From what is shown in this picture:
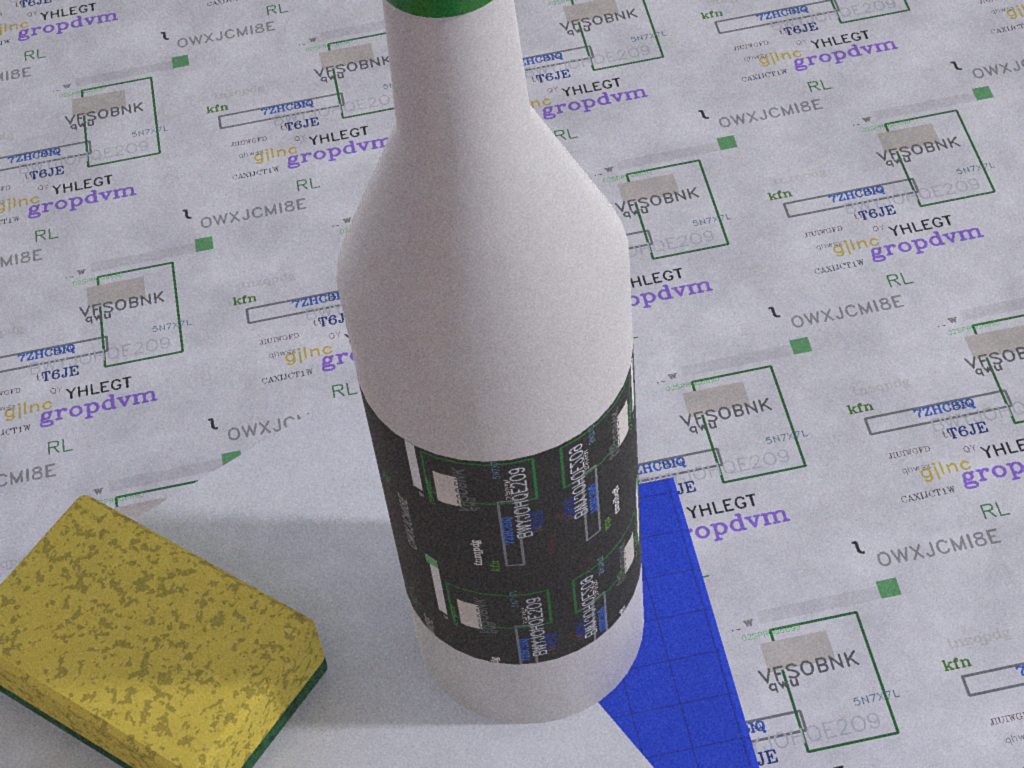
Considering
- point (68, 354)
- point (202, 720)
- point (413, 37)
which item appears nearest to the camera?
point (413, 37)

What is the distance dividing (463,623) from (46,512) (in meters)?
0.96

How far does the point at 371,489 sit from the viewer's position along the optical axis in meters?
0.69

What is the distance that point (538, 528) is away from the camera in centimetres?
53.8

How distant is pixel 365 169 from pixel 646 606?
106.9cm

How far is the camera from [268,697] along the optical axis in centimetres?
61.6

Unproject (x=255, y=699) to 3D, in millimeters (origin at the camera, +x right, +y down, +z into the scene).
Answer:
(-80, 99, 610)

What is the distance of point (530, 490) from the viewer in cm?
52.3

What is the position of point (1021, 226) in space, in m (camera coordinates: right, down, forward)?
(0.414, -0.128, 1.585)

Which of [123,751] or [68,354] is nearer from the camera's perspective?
[123,751]

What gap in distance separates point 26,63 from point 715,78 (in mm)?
628

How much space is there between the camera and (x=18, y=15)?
182.8cm

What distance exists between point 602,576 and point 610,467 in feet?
0.17

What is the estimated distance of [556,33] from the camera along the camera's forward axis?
1760 millimetres

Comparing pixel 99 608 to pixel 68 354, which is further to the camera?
pixel 68 354

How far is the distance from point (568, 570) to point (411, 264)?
0.13 m

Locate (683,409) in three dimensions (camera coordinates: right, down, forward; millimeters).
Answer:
(132, 20, 1501)

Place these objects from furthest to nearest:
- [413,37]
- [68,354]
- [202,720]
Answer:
[68,354]
[202,720]
[413,37]

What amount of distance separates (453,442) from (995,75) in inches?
50.83

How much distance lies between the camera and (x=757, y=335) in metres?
1.54

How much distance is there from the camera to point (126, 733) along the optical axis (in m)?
0.60

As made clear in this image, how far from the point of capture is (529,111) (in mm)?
459

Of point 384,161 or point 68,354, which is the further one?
point 68,354
